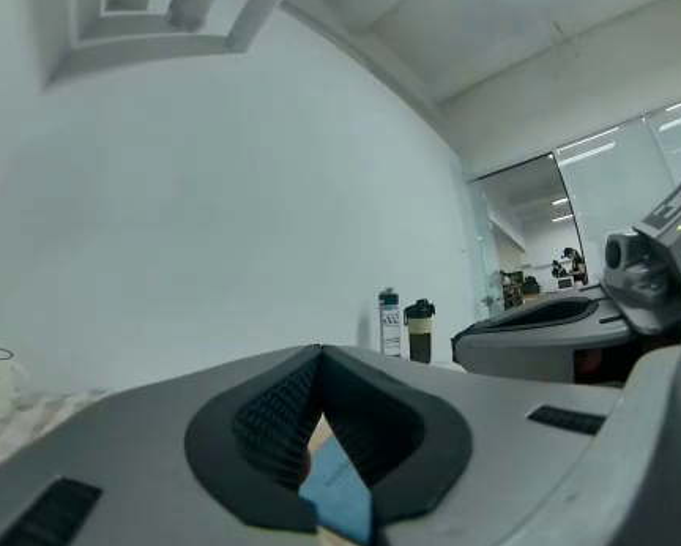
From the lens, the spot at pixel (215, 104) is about 21.1 inches away.
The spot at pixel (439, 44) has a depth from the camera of 65.7 inches.
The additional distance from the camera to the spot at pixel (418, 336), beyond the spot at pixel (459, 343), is 24.8 inches.
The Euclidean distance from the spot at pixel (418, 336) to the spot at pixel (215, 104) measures 38.8 inches.
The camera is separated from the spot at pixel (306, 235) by 29.4 inches.
